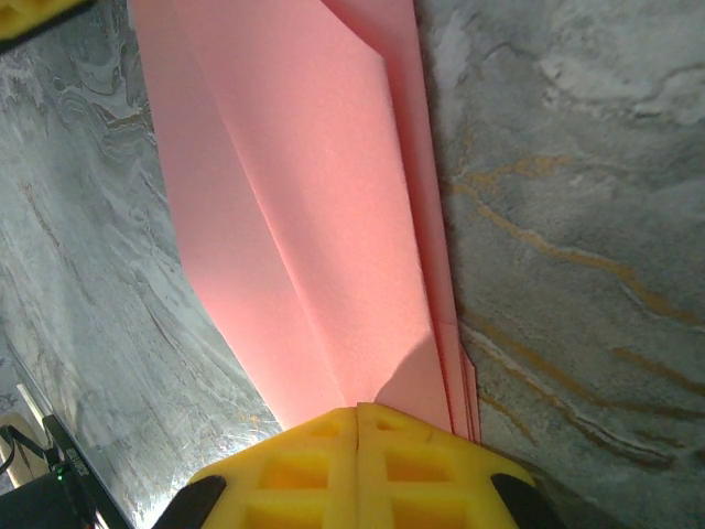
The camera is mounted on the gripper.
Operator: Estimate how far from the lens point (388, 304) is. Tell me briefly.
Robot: The camera sees point (388, 304) at a depth of 7.7 centimetres.
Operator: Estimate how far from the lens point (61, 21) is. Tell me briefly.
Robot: The camera sees point (61, 21) at a depth of 12.3 centimetres.
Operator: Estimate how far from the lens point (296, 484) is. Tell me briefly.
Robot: The camera sees point (296, 484) at a depth of 7.3 centimetres.
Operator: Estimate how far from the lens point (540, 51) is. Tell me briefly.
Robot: The camera sees point (540, 51) at a depth of 5.5 centimetres.
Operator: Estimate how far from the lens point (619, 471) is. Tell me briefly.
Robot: The camera sees point (619, 471) at a depth of 6.0 centimetres.
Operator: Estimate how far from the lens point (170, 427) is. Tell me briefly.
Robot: The camera sees point (170, 427) at a depth of 18.9 centimetres.
